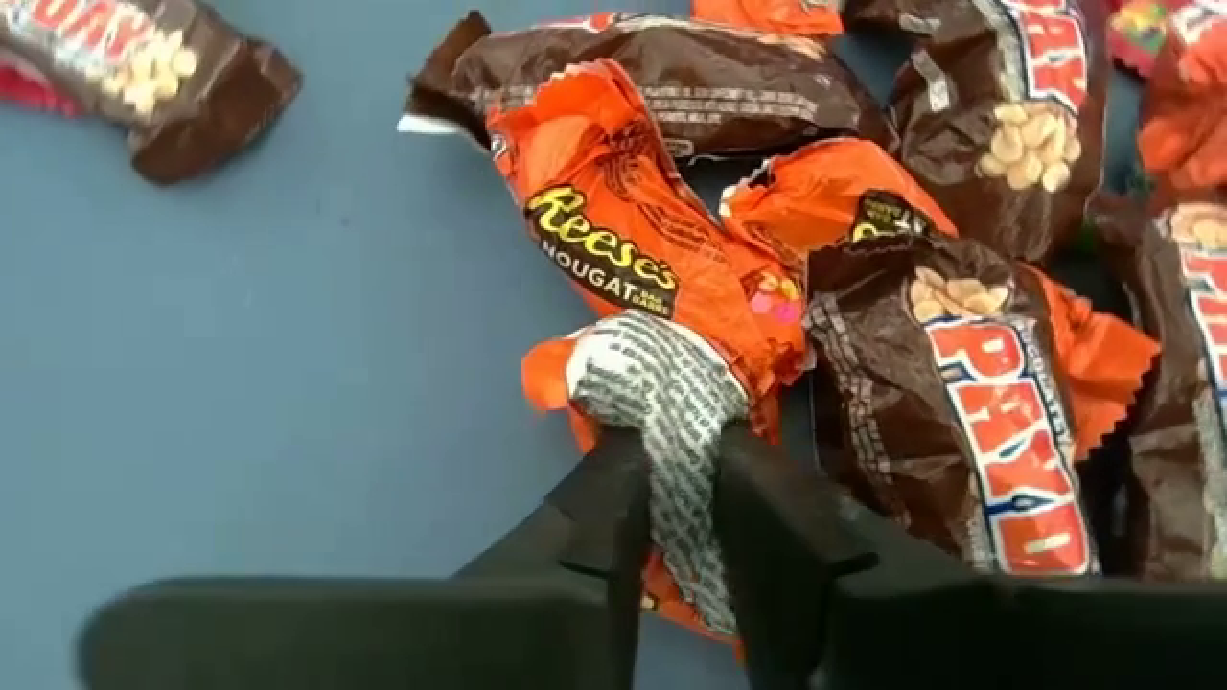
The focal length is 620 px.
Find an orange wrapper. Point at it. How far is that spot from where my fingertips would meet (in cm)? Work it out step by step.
Where the fingertips would meet: pixel (675, 460), depth ≈ 11.0 cm
Orange wrapper: pixel (833, 192), depth ≈ 11.0 cm
Forward = object depth - fingertip depth = 11.0 - 11.0 = 0.0 cm
Right of the fingertips ≈ 2.8 cm
Down from the fingertips ≈ -4.7 cm
Total distance = sqrt(forward^2 + right^2 + down^2) = sqrt(0.0^2 + 2.8^2 + (-4.7)^2) = 5.5 cm
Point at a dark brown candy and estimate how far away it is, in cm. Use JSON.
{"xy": [156, 68], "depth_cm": 12.9}
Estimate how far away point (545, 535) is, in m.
0.067
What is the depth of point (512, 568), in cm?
6.0
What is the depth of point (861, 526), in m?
0.067
